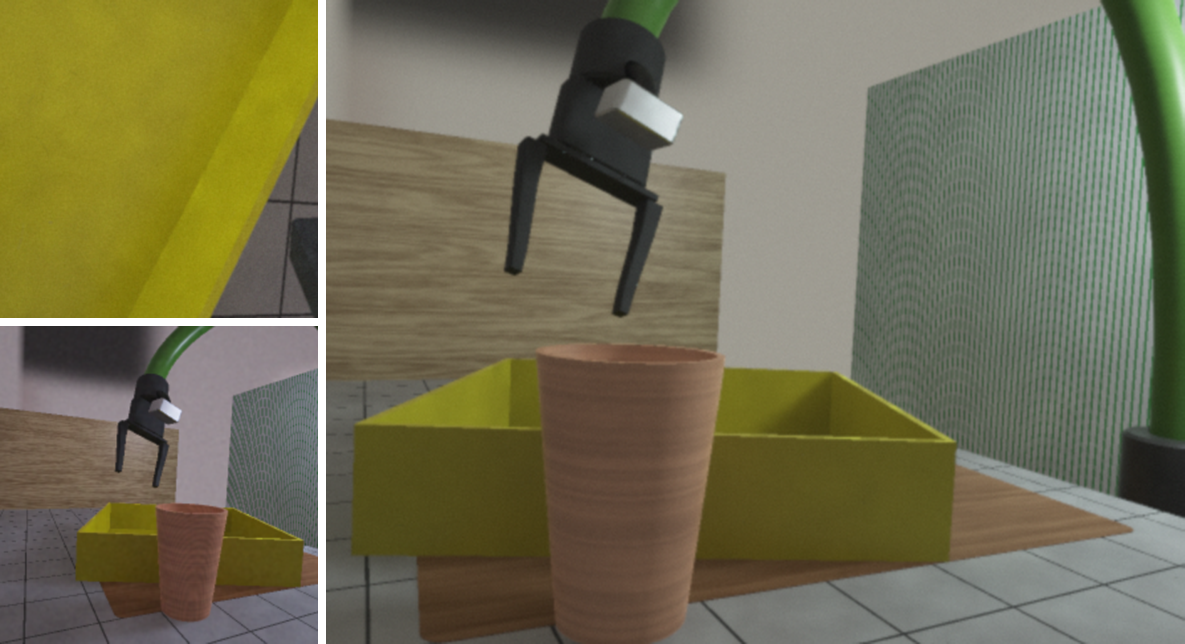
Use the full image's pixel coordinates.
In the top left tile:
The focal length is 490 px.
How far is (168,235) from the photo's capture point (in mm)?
240

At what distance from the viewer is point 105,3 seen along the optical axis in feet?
0.72

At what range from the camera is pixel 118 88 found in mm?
225

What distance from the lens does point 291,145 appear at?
19.2 cm

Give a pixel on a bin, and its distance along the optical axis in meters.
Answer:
[77,63], 0.218 meters

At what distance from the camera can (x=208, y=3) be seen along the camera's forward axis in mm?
234

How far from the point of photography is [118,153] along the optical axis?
0.749 feet
